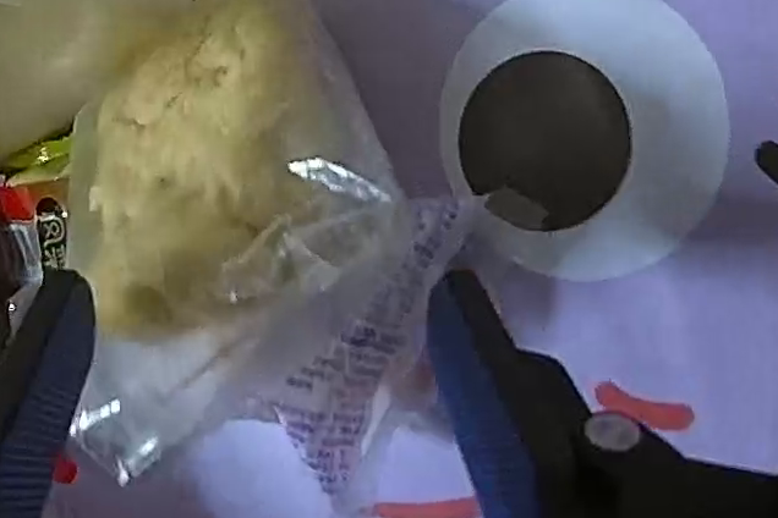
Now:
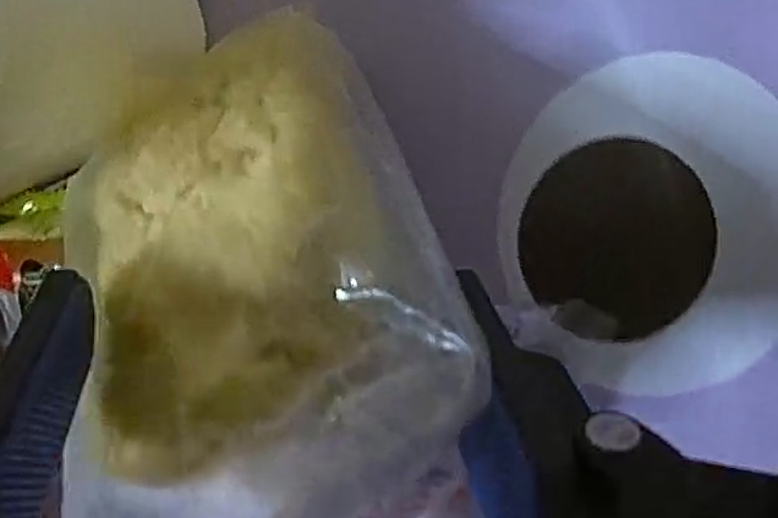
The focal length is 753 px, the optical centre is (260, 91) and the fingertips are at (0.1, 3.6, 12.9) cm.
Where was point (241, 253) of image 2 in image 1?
[213, 144]
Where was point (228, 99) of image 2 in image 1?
[208, 29]
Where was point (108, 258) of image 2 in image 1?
[106, 163]
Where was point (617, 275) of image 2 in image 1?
[543, 168]
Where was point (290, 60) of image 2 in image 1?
out of view
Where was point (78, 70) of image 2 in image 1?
[84, 25]
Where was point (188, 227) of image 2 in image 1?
[173, 129]
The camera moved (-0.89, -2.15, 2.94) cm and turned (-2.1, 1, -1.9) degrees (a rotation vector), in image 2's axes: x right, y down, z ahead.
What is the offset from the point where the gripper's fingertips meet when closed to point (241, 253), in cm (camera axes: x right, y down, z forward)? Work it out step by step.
Match in image 1: (213, 144)
Lens distortion: small
Without the rotation = (213, 144) rotated by (2.1, -1, 1.9) degrees = (199, 115)
Disparity in y = 115 − 253 = -138 px
Pixels from centre = 115 − 91 = 24 px
Depth = (focal length × move down − pixels from centre × move ahead) ÷ disparity = (753 × (-2.15) − 24 × 2.94) ÷ (-138) = (-1618.95 − 70.56) ÷ (-138) = -1689.51 ÷ (-138) = 12.2 cm
Right of the camera = (x − centre x) × depth ÷ focal length = (241 − 260) × 12.2 ÷ 753 = -0.3 cm
Down from the camera = (y − centre y) × depth ÷ focal length = (253 − 91) × 12.2 ÷ 753 = 2.6 cm
From the fingertips = (right, down, depth) − fingertips = (-0.3, 2.6, 12.2) − (0.1, 3.6, 12.9) = (-0.4, -1.0, -0.7) cm
Between the fingers? maybe
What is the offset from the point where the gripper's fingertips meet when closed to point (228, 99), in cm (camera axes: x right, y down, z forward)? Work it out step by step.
Match in image 1: (208, 29)
Lens distortion: small
Without the rotation = (208, 29) rotated by (2.1, -1, 1.9) degrees = (197, -1)
Disparity in y = -1 − 99 = -100 px
Pixels from centre = -1 − 91 = -92 px
Depth = (focal length × move down − pixels from centre × move ahead) ÷ disparity = (753 × (-2.15) − (-92) × 2.94) ÷ (-100) = (-1618.95 − (-270.48)) ÷ (-100) = -1348.47 ÷ (-100) = 13.5 cm
Right of the camera = (x − centre x) × depth ÷ focal length = (228 − 260) × 13.5 ÷ 753 = -0.6 cm
Down from the camera = (y − centre y) × depth ÷ focal length = (99 − 91) × 13.5 ÷ 753 = 0.1 cm
From the fingertips = (right, down, depth) − fingertips = (-0.6, 0.1, 13.5) − (0.1, 3.6, 12.9) = (-0.7, -3.5, 0.6) cm
Between the fingers? no
